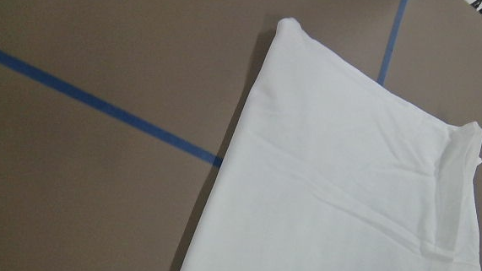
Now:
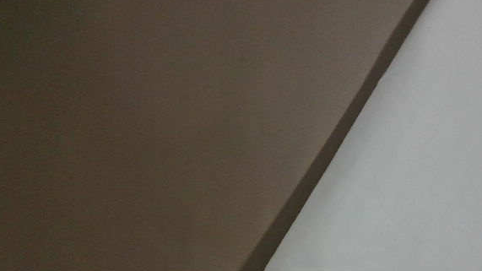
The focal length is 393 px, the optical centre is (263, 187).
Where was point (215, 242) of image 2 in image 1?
out of view
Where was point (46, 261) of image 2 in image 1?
out of view
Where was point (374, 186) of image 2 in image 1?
out of view
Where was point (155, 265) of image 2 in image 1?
out of view
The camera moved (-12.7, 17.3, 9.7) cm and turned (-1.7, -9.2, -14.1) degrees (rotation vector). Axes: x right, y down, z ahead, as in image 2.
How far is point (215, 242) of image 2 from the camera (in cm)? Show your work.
In image 1: out of view, so can't triangulate
Estimated depth: about 21.2 cm
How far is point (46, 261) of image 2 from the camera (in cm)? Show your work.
In image 1: out of view, so can't triangulate
Estimated depth: about 18.7 cm
